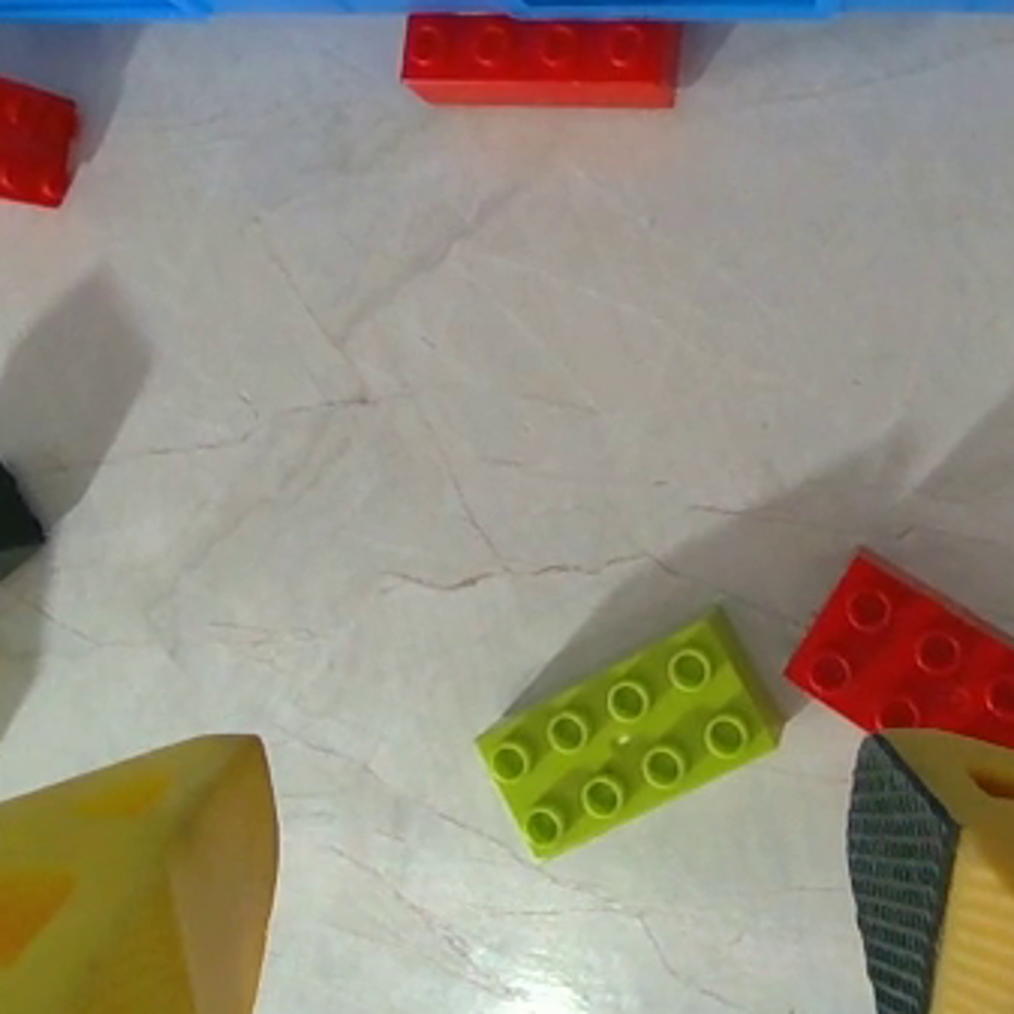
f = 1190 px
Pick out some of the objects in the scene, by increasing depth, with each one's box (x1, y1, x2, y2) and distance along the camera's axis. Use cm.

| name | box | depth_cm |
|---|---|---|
| green toy brick | [478, 611, 779, 861] | 26.2 |
| red toy brick | [400, 15, 683, 108] | 27.9 |

